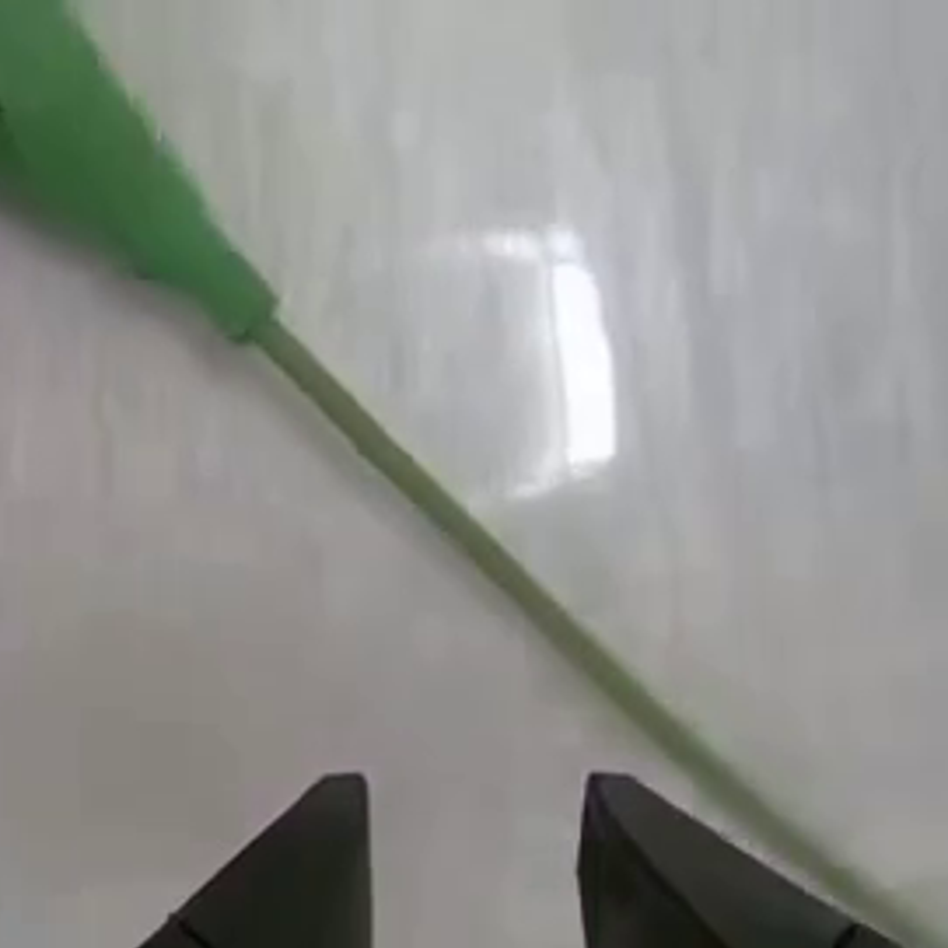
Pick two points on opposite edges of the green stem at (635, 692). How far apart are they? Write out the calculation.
Physical size ≈ 12.9 cm
Edge pixels: (257, 337), (894, 936)
Size in the image = √((894 - 257)² + (936 - 337)²) = 874 px
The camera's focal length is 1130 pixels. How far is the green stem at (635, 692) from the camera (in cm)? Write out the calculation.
Depth = focal length · physical size / size in the image = 1130 · 12.9 / 874 = 16.7 cm
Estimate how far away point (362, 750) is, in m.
0.16
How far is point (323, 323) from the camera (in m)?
0.16
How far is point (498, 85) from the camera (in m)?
0.17
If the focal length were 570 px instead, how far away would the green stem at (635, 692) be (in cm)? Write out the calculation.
Depth = focal length · physical size / size in the image = 570 · 12.9 / 874 = 8.4 cm
